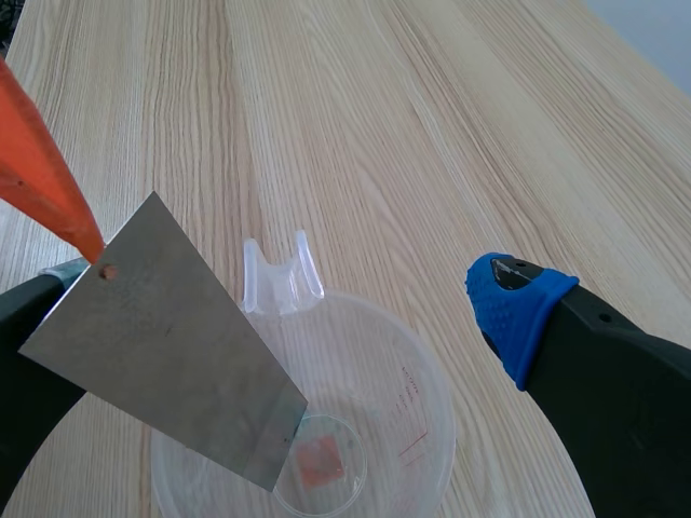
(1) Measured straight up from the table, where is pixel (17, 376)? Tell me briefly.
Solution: It's 15 centimeters up.
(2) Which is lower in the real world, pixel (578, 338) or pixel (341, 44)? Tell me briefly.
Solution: It's pixel (341, 44).
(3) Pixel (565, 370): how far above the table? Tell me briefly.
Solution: Its height is 14 centimeters.
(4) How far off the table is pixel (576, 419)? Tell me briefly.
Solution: It's 14 centimeters up.
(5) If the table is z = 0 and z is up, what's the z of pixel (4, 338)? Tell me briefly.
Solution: Its height is 16 centimeters.
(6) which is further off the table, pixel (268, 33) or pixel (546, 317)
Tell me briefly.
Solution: It's pixel (546, 317).
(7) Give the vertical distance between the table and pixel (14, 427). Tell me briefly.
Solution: It's 14 centimeters up.
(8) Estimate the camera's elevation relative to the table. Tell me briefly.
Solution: It's 22 centimeters up.
